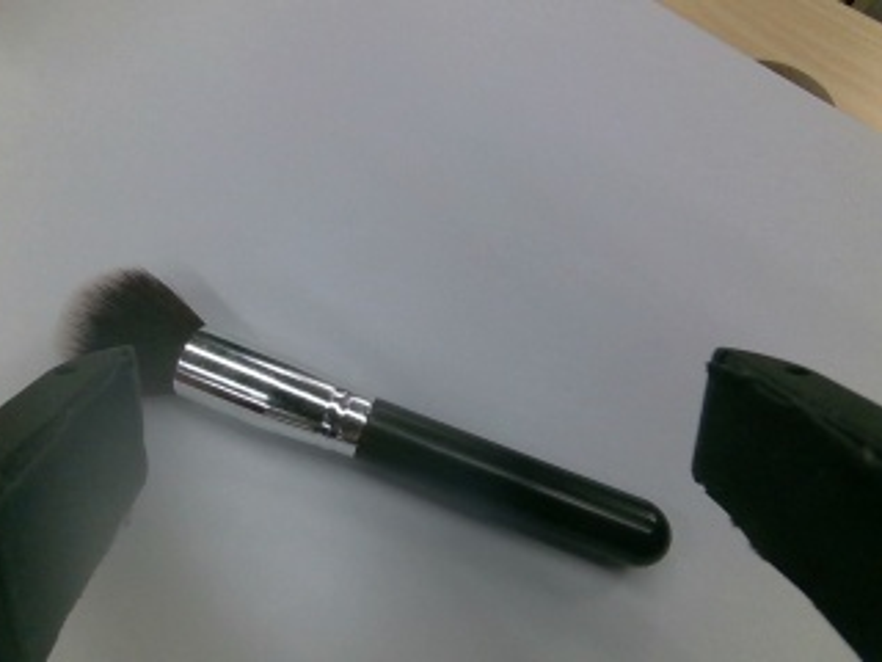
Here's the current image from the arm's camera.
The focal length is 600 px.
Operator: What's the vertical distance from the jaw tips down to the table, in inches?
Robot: The tips are 2.2 inches up.
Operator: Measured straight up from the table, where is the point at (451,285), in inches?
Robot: Its height is 0.0 inches.
